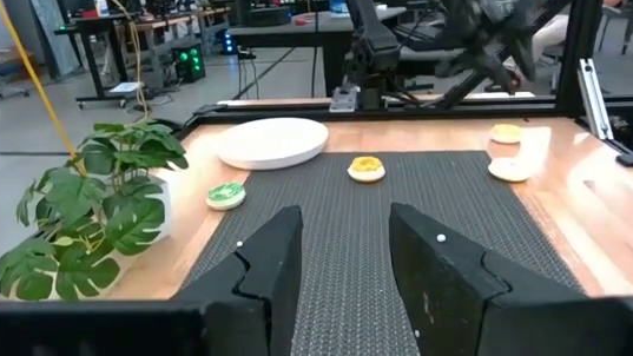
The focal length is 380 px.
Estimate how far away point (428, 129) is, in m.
0.693
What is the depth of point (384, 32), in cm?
72.1
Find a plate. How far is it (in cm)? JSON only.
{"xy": [268, 144], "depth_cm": 65.9}
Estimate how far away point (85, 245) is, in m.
0.334
